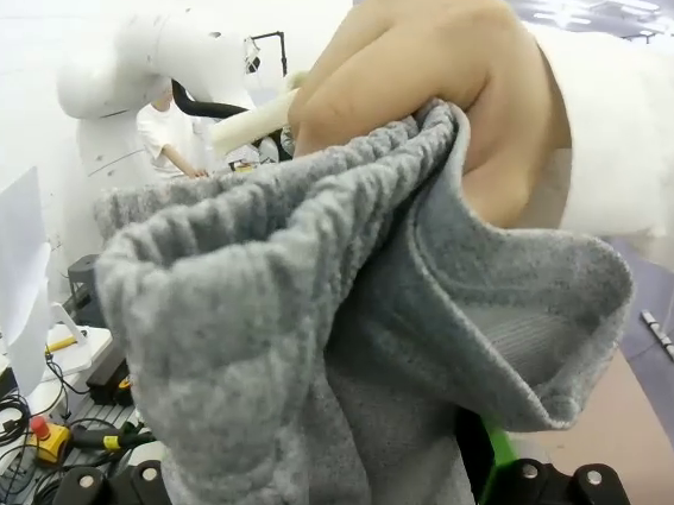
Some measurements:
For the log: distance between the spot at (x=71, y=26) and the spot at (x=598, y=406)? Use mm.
3624 mm
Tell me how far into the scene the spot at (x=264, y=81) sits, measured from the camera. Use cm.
254.7 cm
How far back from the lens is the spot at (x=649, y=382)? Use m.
1.696 m
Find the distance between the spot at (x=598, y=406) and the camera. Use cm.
56.6 cm
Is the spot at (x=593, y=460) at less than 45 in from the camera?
yes
